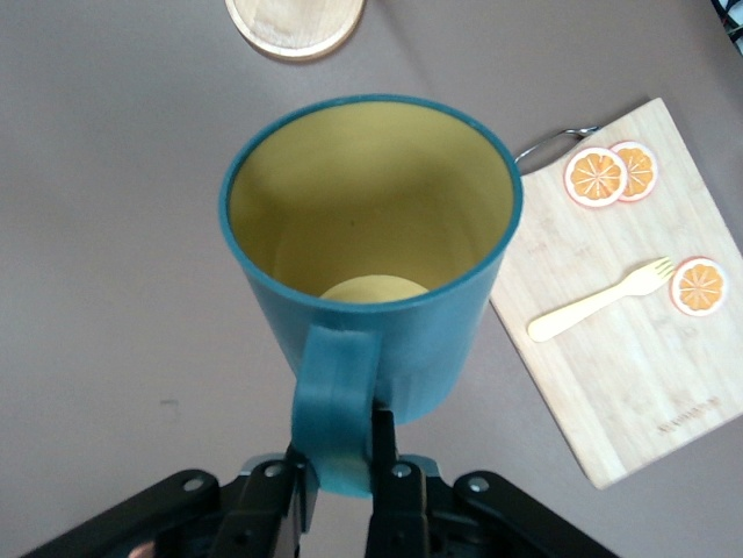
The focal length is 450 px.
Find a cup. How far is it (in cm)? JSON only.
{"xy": [369, 209], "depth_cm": 17.9}
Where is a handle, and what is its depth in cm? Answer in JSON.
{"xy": [337, 378], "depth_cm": 10.4}
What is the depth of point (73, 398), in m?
0.480
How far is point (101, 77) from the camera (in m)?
0.449
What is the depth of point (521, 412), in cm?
48.1
